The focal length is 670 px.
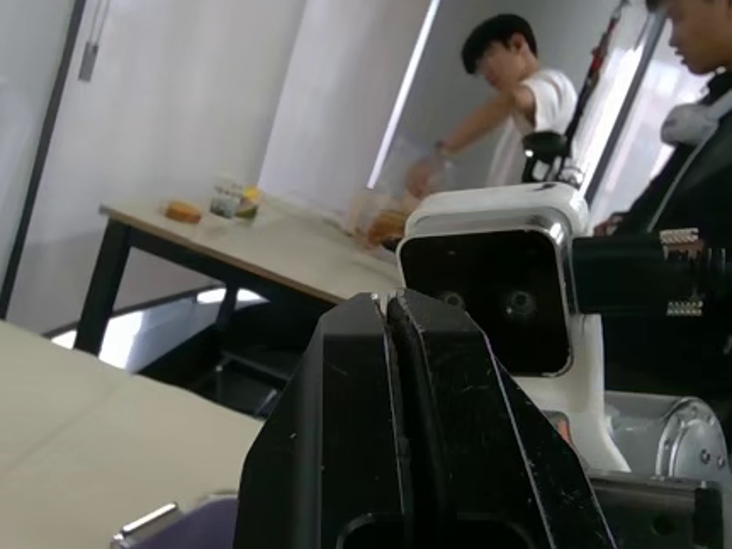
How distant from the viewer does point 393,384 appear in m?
0.07

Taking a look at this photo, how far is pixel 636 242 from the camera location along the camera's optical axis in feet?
0.53

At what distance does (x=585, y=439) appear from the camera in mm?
186

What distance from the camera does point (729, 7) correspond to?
1.02 metres

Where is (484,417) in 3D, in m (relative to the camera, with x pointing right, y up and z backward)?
(0.011, -0.014, -0.066)

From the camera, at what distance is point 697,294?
0.16 meters

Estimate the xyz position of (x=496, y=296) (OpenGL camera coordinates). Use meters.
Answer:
(0.033, -0.006, -0.174)

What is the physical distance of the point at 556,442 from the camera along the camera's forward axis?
66 mm

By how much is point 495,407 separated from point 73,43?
1.31 meters

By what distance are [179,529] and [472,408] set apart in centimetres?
32.2

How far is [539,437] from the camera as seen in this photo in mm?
66

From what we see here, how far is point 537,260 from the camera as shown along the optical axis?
166 mm

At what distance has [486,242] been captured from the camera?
0.559ft

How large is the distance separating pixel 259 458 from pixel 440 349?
0.02 m

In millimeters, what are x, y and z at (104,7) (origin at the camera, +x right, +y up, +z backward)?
(-495, 506, -1223)

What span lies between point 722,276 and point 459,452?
0.12 m
